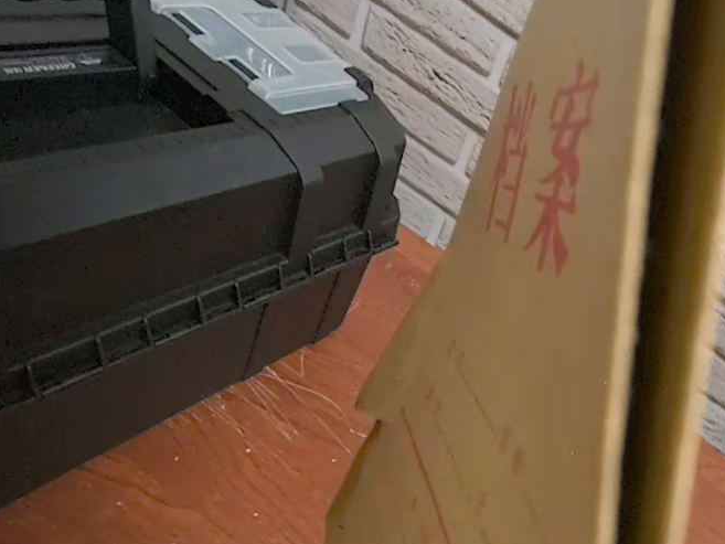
If you stretched a string from the point at column 150, row 222 straight to the point at column 30, row 446, how long would it be in inches? A straight line from the point at column 150, row 222 to the point at column 30, row 446 would be 4.9 inches long.
Identify whichever of the point at column 351, row 55 and the point at column 150, row 222 lies farther from the camera. Of the point at column 351, row 55 and the point at column 150, row 222, the more remote from the camera is the point at column 351, row 55.
Which of the point at column 128, row 209 and the point at column 411, row 126 is at the greater distance from the camera? As for the point at column 128, row 209 and the point at column 411, row 126, the farther away is the point at column 411, row 126.
What is the distance between the point at column 351, row 55 and the point at column 323, row 217, measured point to point in inches? The distance of the point at column 351, row 55 from the point at column 323, row 217 is about 14.0 inches.
Which is the more faraway one, the point at column 323, row 217 or the point at column 30, row 446? Given the point at column 323, row 217 and the point at column 30, row 446, the farther one from the lens is the point at column 323, row 217.
